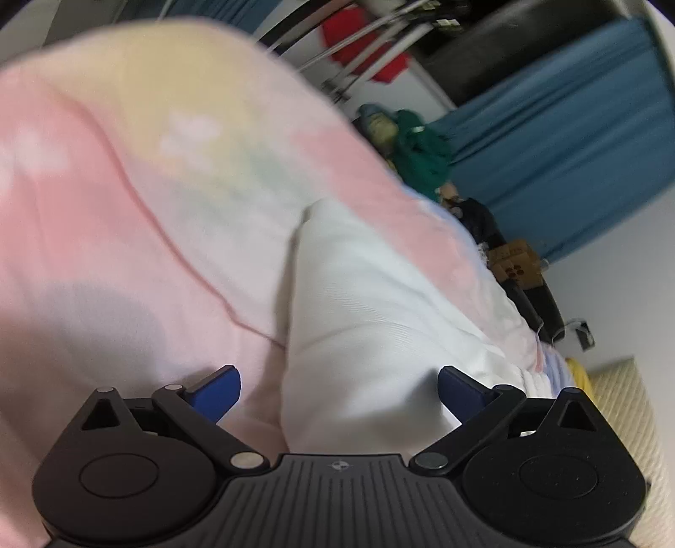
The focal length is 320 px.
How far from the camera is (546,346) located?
1.104 m

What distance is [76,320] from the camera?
0.372 feet

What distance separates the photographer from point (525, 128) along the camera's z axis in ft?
4.344

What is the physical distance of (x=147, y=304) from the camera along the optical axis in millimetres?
150

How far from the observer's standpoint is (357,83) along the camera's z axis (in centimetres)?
92.8

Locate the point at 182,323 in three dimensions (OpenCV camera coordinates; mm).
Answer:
(-89, 17, 164)

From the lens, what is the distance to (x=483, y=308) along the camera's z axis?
655 millimetres

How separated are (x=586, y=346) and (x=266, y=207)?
2.041 m

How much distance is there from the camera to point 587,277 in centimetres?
167.1

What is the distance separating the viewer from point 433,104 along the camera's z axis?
4.738 feet

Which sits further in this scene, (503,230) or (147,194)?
(503,230)

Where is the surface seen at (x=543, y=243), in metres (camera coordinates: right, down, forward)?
(1.424, -0.353, 1.856)

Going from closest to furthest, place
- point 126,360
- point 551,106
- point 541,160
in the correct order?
point 126,360 → point 551,106 → point 541,160

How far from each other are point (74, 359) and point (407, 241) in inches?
18.90

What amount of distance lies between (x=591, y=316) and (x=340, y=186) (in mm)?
1983

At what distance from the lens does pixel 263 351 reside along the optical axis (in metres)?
0.201

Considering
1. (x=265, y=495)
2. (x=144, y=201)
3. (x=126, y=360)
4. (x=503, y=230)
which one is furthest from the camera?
(x=503, y=230)

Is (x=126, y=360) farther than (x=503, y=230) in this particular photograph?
No

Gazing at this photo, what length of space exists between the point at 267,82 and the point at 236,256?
0.347 metres

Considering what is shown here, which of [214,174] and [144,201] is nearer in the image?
[144,201]

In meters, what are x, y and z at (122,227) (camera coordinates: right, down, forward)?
(-0.131, -0.040, 0.156)

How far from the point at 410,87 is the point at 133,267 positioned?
1.731 metres

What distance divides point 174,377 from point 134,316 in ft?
0.127
